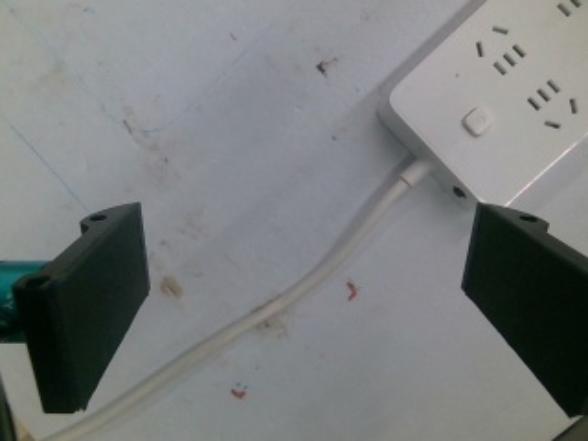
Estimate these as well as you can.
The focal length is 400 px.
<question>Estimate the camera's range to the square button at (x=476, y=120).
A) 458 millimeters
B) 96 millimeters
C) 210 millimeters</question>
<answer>C</answer>
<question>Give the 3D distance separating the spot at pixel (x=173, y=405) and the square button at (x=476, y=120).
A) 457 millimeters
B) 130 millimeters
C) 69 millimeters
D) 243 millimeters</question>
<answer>D</answer>
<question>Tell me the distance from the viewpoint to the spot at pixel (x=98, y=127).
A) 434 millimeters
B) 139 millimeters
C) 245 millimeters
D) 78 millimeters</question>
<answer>C</answer>
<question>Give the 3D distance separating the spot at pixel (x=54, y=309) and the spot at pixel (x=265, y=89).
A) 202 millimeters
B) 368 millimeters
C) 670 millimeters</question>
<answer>A</answer>
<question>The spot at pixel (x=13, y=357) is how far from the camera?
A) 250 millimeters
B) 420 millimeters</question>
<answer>A</answer>
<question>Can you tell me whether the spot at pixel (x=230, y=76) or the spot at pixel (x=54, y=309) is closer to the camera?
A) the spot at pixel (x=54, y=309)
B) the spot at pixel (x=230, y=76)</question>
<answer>A</answer>
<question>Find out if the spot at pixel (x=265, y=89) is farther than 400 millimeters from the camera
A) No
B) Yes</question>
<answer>A</answer>
